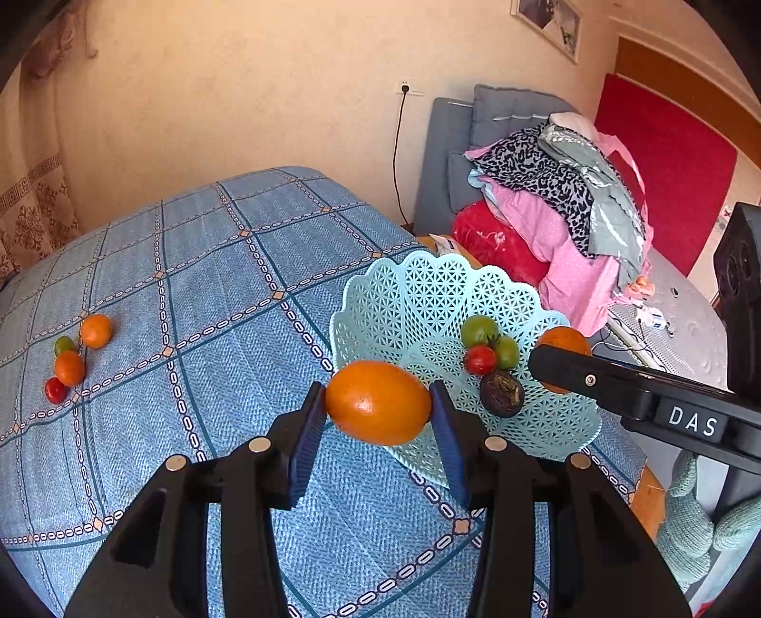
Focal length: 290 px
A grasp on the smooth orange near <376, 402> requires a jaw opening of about 0.042 metres.
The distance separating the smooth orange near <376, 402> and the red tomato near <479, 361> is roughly 0.147 metres.
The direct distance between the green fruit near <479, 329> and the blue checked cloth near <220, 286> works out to 0.267 metres.
